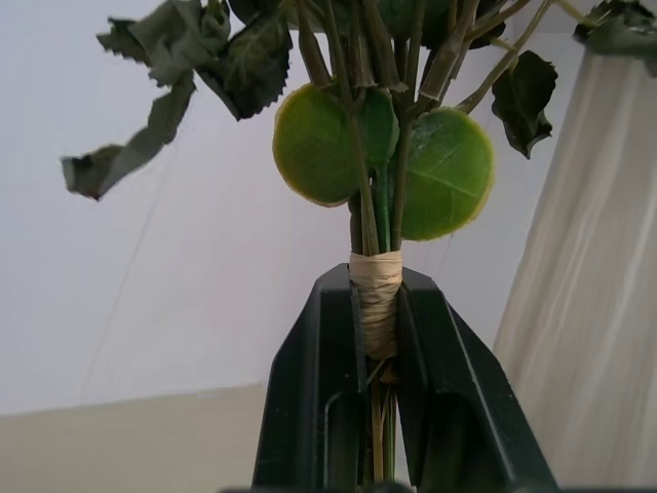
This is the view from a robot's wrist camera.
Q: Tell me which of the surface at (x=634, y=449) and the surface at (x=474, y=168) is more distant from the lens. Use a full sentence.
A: Checking the surface at (x=634, y=449) against the surface at (x=474, y=168), the farther from the camera turns out to be the surface at (x=634, y=449).
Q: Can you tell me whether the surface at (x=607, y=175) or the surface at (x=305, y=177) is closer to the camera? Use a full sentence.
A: Between the surface at (x=305, y=177) and the surface at (x=607, y=175), the nearer to the camera turns out to be the surface at (x=305, y=177).
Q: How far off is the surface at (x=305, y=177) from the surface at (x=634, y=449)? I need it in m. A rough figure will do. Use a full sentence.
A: The distance from the surface at (x=634, y=449) to the surface at (x=305, y=177) is 1.45 m.
